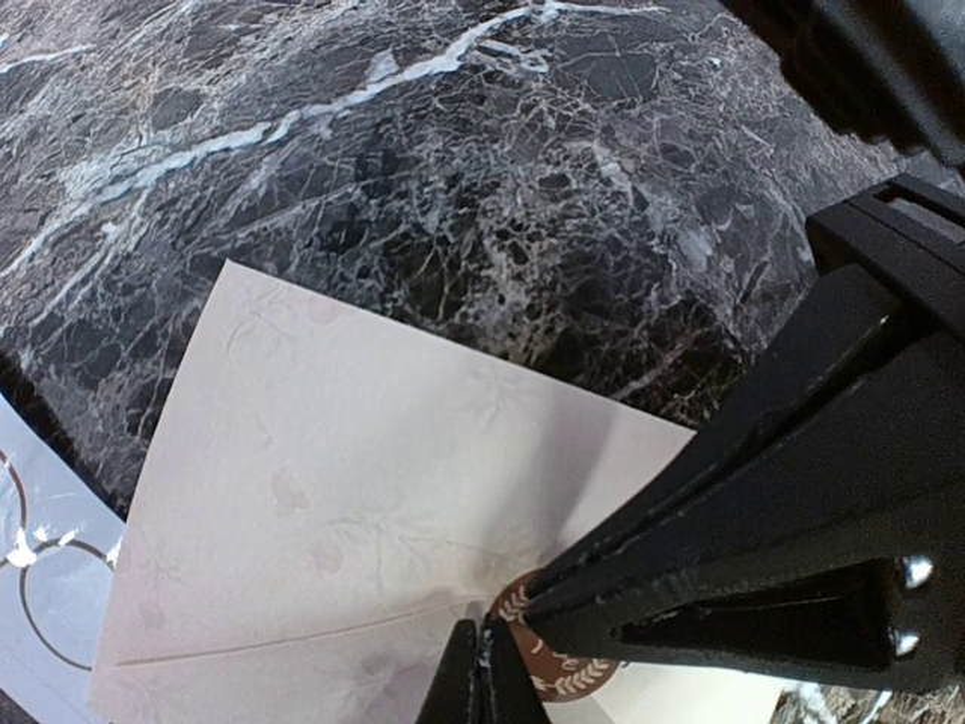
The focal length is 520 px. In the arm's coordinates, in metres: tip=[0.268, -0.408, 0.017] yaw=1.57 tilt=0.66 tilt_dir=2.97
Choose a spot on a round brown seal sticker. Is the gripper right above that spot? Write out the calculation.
Round brown seal sticker: at (561, 677)
Spot straight below the gripper: (478, 632)
Gap right in the picture ≈ 0.017 m
Gap up in the picture ≈ -0.010 m
Picture right, in the arm's axes = (cos(yaw), sin(yaw)) = (cos(1.57), sin(1.57)) = (0.001, 1.000)
Picture up, in the arm's axes = (-sin(yaw), cos(yaw)) = (-1.000, 0.001)
Move = gap right × picture right + gap up × picture up = 0.017 × (0.001, 1.000) + (-0.010) × (-1.000, 0.001) = (0.010, 0.017) m
New position = tip + move = (0.268, -0.408) + (0.010, 0.017) = (0.278, -0.391) m
Distance to move = √(0.010² + 0.017²) = 0.01972 m
Lined up (within 0.02 m)? 0.01972 < 0.02, so yes
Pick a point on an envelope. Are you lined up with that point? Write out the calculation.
Envelope: at (353, 475)
Spot straight below the gripper: (478, 632)
Gap right in the picture ≈ -0.025 m
Gap up in the picture ≈ 0.033 m
Picture right, in the arm's axes = (cos(yaw), sin(yaw)) = (cos(1.57), sin(1.57)) = (0.001, 1.000)
Picture up, in the arm's axes = (-sin(yaw), cos(yaw)) = (-1.000, 0.001)
Move = gap right × picture right + gap up × picture up = -0.025 × (0.001, 1.000) + 0.033 × (-1.000, 0.001) = (-0.033, -0.025) m
New position = tip + move = (0.268, -0.408) + (-0.033, -0.025) = (0.235, -0.433) m
Distance to move = √((-0.033)² + (-0.025)²) = 0.041 m
Lined up (within 0.02 m)? 0.041 ≥ 0.02, so no
